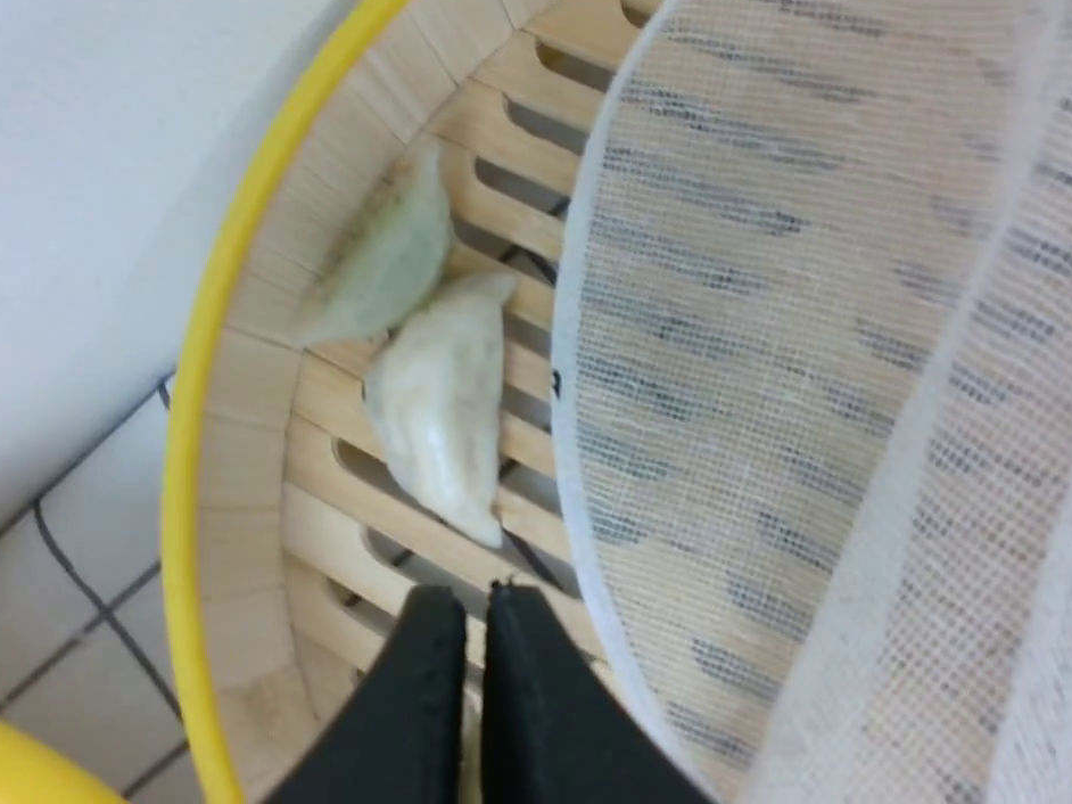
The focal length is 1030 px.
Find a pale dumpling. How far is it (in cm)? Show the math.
Pixel: (435, 375)
Opposite edges: (431, 511), (442, 287)
Size in the image = √((442 - 431)² + (511 - 287)²) = 224 px
Physical size ≈ 5.0 cm
Distance = focal length · physical size / size in the image = 1030 · 5.0 / 224 = 23.0 cm
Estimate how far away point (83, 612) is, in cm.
25.7
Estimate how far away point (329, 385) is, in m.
0.24
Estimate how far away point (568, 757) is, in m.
0.08
